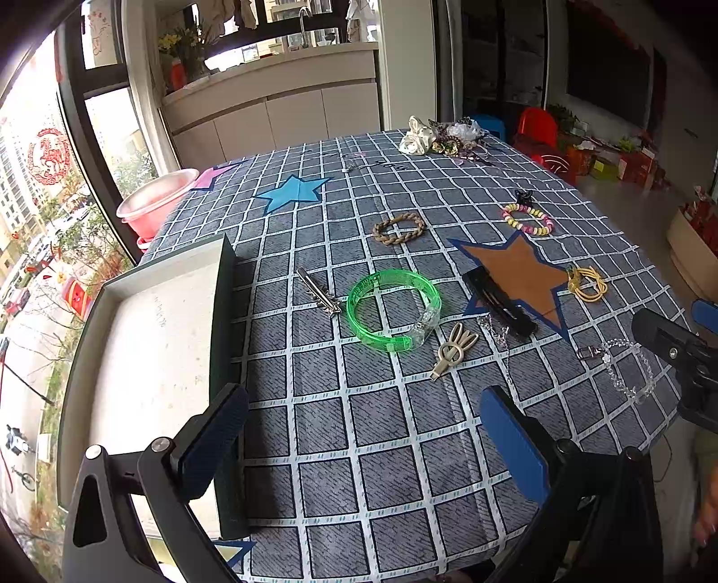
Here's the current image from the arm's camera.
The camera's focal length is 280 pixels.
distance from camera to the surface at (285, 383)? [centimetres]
around 19 centimetres
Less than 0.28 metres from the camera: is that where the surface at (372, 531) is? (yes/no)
yes
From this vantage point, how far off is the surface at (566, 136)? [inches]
around 61 inches
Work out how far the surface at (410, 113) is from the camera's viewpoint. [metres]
around 1.15 metres
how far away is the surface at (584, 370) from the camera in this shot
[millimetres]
around 170 millimetres
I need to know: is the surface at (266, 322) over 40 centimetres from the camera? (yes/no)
no
